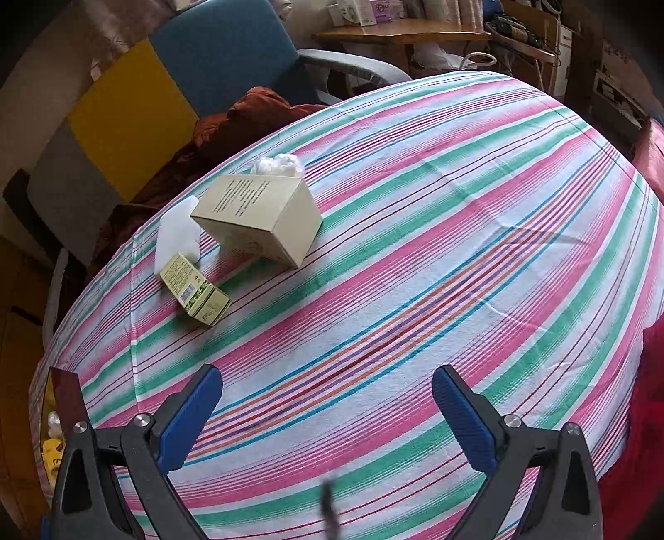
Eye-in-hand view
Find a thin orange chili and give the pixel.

I don't see any thin orange chili in this image.

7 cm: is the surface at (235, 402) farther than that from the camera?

Yep.

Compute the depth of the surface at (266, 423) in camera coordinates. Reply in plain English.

In this image, the depth of the surface at (266, 423) is roughly 15.6 cm.

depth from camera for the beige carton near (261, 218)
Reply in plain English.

The distance from the camera to the beige carton near (261, 218) comes out to 16.7 cm.

